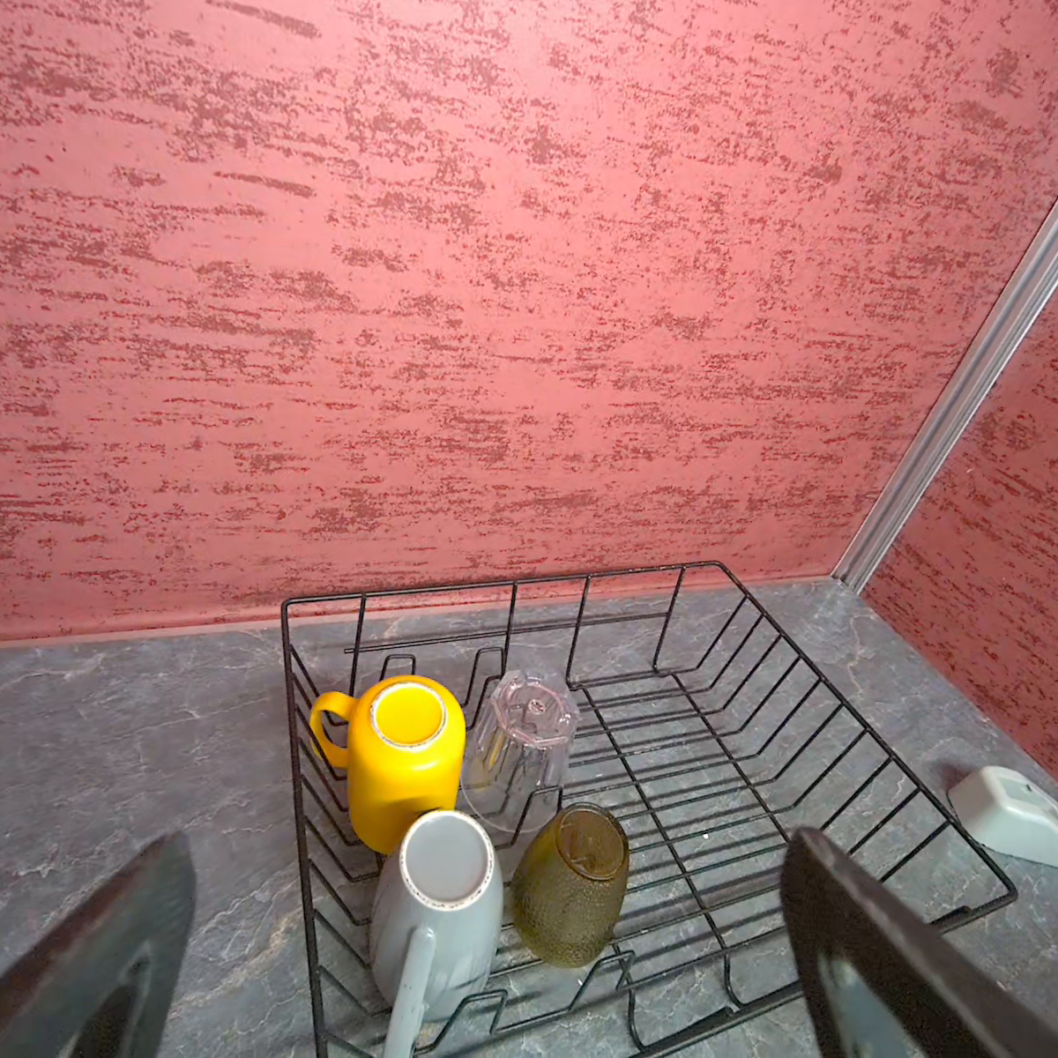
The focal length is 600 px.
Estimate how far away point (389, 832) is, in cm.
39.9
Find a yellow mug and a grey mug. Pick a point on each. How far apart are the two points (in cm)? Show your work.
Yellow mug: pixel (400, 758), depth ≈ 37.6 cm
Grey mug: pixel (435, 920), depth ≈ 30.4 cm
Offset across the image ≈ 5.8 cm
Depth offset = 37.6 - 30.4 = 7.2 cm
Straight-line distance = sqrt(offset across the image^2 + depth offset^2) = sqrt(5.8^2 + 7.2^2) = 9.2 cm
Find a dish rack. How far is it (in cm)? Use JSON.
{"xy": [724, 751], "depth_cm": 59.0}
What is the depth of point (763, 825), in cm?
53.5
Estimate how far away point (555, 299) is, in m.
0.53
